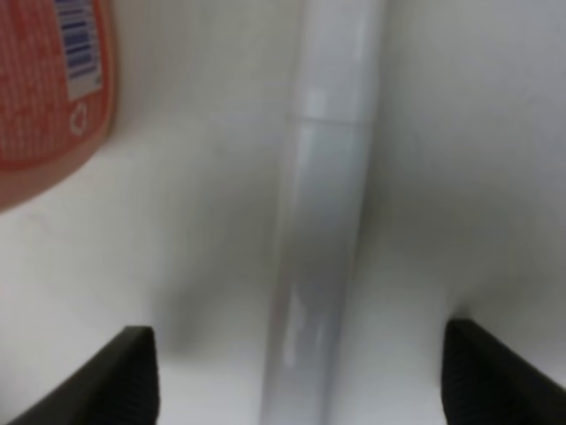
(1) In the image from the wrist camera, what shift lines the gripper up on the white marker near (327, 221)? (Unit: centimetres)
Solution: right by 0.6, up by 2.7
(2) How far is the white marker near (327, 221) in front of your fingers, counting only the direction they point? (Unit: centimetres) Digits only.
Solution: 1.2
